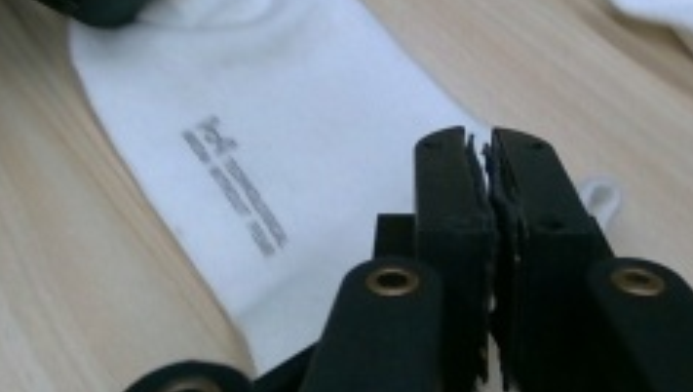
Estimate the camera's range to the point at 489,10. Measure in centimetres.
roughly 19 centimetres

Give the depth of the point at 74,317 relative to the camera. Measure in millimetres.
roughly 156 millimetres

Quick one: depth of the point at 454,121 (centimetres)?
roughly 17 centimetres

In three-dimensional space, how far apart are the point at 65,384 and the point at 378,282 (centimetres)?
roughly 11 centimetres

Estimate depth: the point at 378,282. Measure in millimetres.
roughly 71 millimetres

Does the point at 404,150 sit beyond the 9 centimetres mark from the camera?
yes

